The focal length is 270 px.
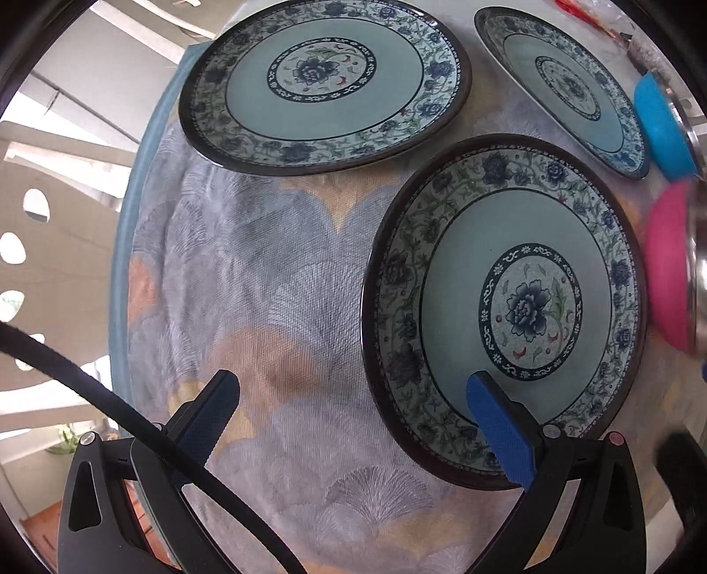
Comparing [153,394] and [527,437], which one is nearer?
[527,437]

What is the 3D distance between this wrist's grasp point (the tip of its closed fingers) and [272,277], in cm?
5.8

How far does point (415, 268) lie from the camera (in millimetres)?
115

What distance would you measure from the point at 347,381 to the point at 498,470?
9.5 centimetres

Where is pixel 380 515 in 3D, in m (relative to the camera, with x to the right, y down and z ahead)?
(0.018, 0.127, 0.119)

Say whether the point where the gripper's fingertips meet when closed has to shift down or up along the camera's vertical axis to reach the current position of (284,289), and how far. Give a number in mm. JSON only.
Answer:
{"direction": "up", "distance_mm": 38}

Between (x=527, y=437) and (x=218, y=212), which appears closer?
(x=527, y=437)

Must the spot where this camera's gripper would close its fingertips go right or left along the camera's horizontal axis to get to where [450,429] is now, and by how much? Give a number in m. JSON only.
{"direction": "right", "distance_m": 0.048}

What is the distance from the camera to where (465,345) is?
117 mm

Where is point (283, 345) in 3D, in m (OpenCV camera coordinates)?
(-0.032, 0.024, 0.128)

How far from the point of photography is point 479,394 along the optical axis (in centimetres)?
9.8

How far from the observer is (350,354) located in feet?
0.41

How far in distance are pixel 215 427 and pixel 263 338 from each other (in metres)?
0.05

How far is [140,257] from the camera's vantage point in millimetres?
142

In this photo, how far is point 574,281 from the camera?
112 mm

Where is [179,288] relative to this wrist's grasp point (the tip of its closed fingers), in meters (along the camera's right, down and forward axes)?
(-0.099, -0.040, 0.006)

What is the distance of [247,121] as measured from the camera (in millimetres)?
134

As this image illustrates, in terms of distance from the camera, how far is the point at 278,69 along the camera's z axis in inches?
5.34

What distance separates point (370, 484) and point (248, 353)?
0.10 metres

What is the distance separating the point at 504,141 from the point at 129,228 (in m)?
0.24

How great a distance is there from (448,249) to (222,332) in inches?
4.73

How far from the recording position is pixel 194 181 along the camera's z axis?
140 mm

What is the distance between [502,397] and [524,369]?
1.65 inches

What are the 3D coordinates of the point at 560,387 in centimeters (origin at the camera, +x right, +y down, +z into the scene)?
(11.5, 5.0, 11.0)
